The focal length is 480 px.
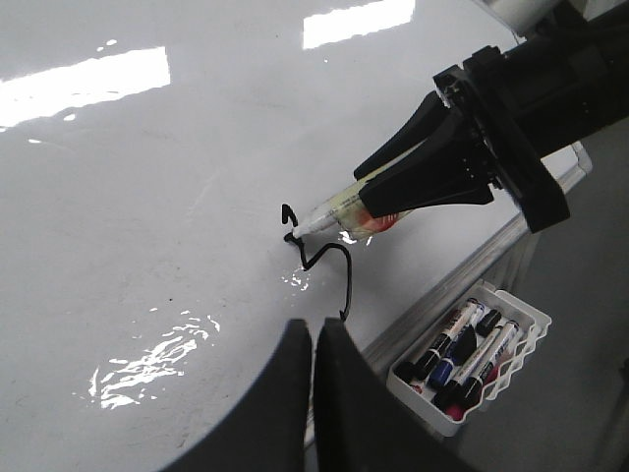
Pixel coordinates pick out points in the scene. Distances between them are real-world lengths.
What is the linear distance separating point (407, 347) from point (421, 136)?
155 mm

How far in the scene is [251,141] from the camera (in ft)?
1.08

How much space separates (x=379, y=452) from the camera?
6.3 centimetres

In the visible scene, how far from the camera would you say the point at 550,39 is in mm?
235

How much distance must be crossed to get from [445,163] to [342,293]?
0.12 metres

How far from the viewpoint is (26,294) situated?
0.752 ft

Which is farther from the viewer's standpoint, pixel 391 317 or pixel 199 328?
pixel 391 317

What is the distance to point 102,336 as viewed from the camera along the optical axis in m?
0.24

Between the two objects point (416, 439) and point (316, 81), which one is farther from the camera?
point (316, 81)

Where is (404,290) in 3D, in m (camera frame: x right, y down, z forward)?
(0.069, 0.057, 0.373)

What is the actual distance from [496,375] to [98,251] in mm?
428

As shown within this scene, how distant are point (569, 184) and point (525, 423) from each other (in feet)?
2.86

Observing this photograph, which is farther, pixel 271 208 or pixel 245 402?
pixel 271 208

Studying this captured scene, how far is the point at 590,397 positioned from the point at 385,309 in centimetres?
128.2

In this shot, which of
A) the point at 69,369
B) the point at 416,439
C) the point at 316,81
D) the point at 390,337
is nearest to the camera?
the point at 416,439

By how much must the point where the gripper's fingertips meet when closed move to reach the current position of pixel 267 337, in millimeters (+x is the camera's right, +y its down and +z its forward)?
(-28, 41, 178)

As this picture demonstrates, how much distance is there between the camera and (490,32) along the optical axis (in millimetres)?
560

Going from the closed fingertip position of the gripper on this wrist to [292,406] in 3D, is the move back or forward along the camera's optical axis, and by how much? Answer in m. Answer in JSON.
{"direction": "back", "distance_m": 0.042}

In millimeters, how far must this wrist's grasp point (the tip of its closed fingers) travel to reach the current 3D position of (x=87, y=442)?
169

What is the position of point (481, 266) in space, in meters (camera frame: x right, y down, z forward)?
(0.146, 0.044, 0.427)

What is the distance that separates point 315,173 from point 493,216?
0.21m

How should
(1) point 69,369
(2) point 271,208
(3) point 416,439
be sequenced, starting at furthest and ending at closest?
(2) point 271,208, (1) point 69,369, (3) point 416,439

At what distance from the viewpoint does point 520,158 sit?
0.23m

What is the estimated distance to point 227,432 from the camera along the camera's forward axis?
0.222 ft

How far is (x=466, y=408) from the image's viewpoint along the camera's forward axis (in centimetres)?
48.0

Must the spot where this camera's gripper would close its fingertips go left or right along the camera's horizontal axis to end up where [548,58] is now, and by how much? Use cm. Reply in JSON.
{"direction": "right", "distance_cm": 11.3}

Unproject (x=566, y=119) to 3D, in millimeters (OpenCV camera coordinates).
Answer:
(123, -47, 239)
